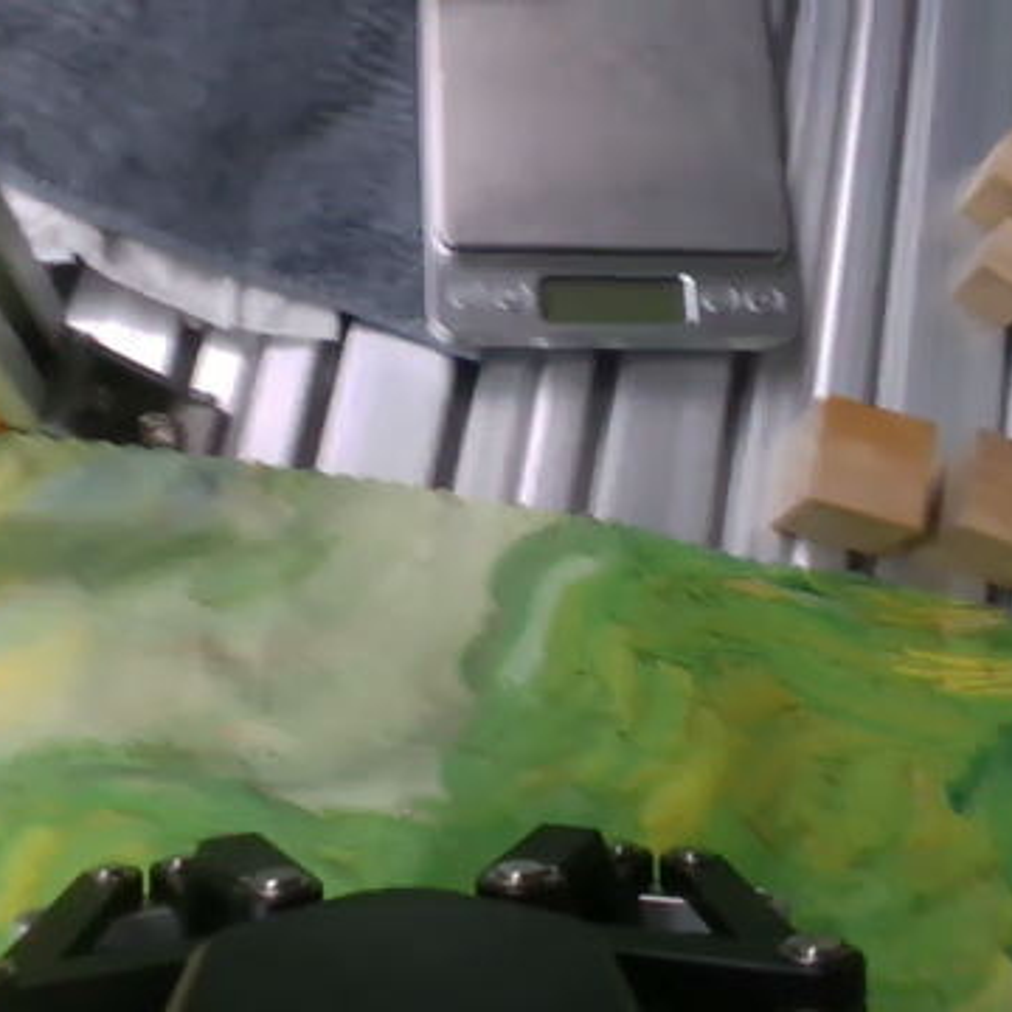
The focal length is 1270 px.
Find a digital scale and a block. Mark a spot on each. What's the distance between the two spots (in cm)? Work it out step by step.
Digital scale: pixel (611, 237), depth ≈ 36.1 cm
Block: pixel (858, 451), depth ≈ 34.0 cm
Offset across the image ≈ 8.8 cm
Depth offset = 36.1 − 34.0 = 2.1 cm
Distance = √(offset across the image² + depth offset²) = √(8.8² + 2.1²) = 9.0 cm
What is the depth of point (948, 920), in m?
0.335
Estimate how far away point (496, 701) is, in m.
0.341
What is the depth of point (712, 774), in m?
0.339
